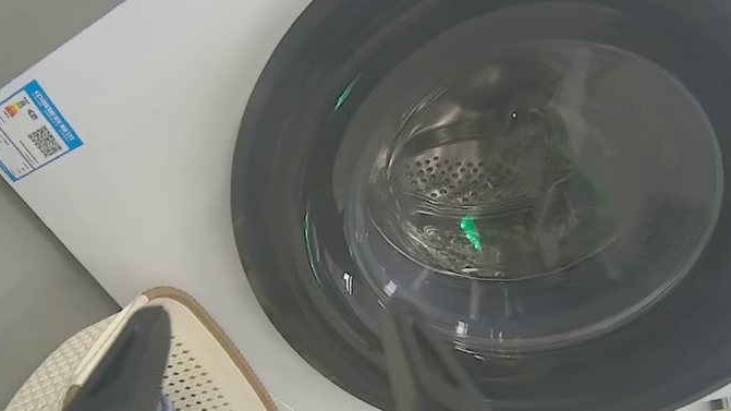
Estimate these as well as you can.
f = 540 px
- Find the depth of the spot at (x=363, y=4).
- 35.5 cm
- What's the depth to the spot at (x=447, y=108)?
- 46.2 cm
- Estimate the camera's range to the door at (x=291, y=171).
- 42.8 cm
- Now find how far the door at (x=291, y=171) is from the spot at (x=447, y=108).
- 14.0 cm
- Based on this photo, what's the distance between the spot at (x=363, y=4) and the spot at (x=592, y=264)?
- 32.7 cm
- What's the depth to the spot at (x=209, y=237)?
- 50.8 cm
